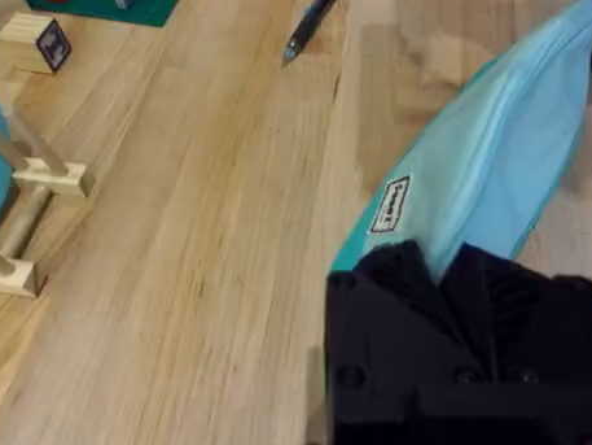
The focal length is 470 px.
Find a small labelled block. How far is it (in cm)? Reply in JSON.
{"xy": [34, 44], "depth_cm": 32.9}
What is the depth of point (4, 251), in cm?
26.7
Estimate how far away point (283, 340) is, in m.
0.25
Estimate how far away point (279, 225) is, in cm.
28.7
